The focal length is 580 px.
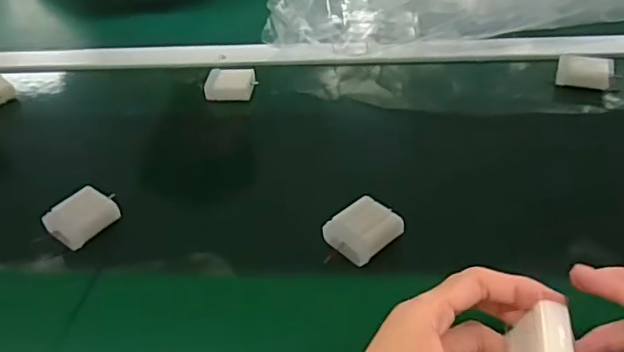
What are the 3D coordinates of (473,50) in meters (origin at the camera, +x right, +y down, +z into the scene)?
(0.183, -0.142, 0.662)

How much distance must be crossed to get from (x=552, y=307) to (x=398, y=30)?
0.449m

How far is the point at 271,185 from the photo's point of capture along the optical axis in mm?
1217

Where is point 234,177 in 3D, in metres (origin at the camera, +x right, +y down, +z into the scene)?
(-0.160, 0.003, 1.202)

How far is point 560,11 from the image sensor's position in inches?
25.97

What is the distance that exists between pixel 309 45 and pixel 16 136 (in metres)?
0.840

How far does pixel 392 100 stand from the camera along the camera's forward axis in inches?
29.46

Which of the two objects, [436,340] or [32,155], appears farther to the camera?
[32,155]

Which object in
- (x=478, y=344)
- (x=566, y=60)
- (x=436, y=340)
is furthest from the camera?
(x=566, y=60)

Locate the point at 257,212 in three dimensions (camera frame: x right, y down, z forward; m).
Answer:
(-0.116, 0.077, 1.239)

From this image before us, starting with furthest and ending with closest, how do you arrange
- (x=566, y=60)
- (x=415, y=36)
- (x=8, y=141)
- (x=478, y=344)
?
(x=8, y=141)
(x=415, y=36)
(x=566, y=60)
(x=478, y=344)

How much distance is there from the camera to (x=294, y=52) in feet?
2.180

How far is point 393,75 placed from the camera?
71.3 cm

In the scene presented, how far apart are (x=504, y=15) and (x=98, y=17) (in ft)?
1.878

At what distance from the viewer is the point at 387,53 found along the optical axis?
662 mm

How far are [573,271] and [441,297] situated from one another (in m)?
0.074

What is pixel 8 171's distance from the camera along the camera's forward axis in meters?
1.226

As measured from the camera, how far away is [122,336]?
0.360 meters

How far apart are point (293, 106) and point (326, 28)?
404 millimetres

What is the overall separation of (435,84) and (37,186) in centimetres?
92.9

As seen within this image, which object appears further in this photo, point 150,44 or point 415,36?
point 150,44

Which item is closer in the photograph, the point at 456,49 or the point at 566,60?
the point at 566,60

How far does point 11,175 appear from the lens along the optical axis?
1.233m
